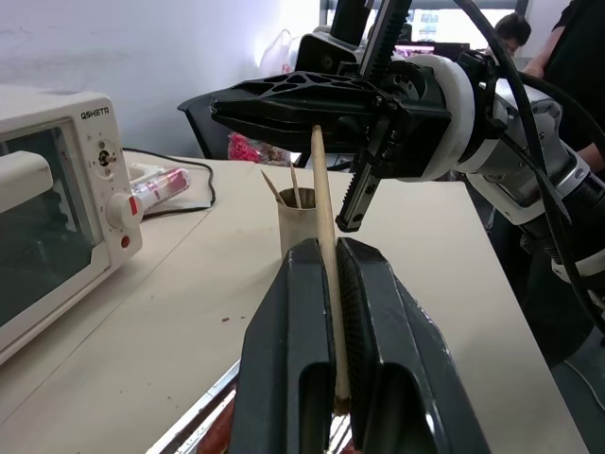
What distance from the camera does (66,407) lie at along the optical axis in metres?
0.274

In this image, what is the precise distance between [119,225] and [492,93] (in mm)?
333

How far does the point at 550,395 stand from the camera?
0.293 metres

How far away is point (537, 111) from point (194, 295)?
1.114 feet

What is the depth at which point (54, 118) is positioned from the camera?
26.8 centimetres

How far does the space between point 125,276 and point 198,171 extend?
1.124 feet

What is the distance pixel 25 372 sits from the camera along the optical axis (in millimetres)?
300

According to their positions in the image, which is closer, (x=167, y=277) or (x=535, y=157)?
(x=535, y=157)

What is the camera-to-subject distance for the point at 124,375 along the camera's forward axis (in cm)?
30.2

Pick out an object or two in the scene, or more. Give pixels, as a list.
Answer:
- stick (323, 246)
- small cup (300, 233)

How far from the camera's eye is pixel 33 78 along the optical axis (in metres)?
0.633

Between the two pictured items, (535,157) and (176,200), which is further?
(176,200)

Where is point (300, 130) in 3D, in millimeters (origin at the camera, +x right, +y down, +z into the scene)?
(0, -41, 154)

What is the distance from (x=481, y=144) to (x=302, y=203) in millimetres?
266

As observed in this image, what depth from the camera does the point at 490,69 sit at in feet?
0.594

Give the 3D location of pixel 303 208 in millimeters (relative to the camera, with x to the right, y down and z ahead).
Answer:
(5, -22, 404)

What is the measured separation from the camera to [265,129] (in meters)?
0.150

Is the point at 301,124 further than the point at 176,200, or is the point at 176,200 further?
the point at 176,200
